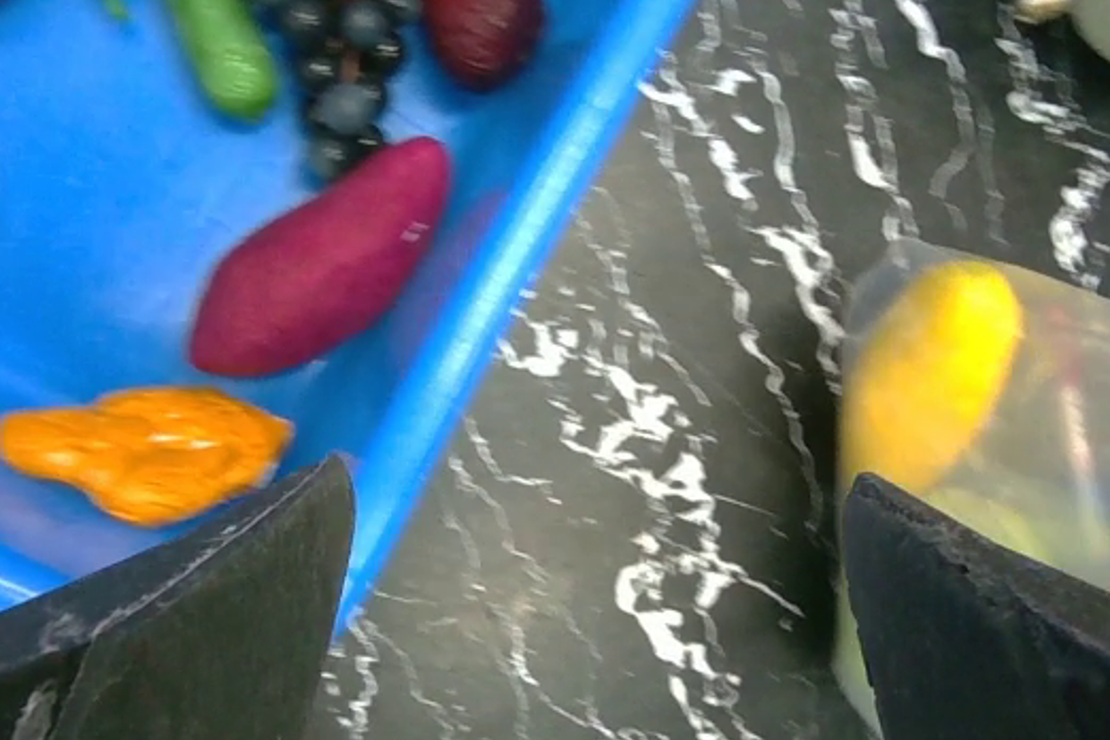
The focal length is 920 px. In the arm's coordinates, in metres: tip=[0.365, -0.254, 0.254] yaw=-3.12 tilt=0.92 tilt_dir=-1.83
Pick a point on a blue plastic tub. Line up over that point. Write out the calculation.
Blue plastic tub: pixel (98, 181)
Spot straight below the gripper: (404, 419)
Error right in the picture ≈ -0.110 m
Error up in the picture ≈ 0.089 m
Picture right, in the arm's axes = (cos(yaw), sin(yaw)) = (cos(-3.12), sin(-3.12)) = (-1.000, -0.022)
Picture up, in the arm's axes = (-sin(yaw), cos(yaw)) = (0.022, -1.000)
Move = error right · picture right + error up · picture up = -0.110 · (-1.000, -0.022) + 0.089 · (0.022, -1.000) = (0.112, -0.087) m
Goal = tip + move = (0.365, -0.254) + (0.112, -0.087) = (0.477, -0.341) m
Length of the move = √(0.112² + (-0.087)²) = 0.142 m
Lined up to begin with (within 0.02 m)? 0.142 ≥ 0.02, so no
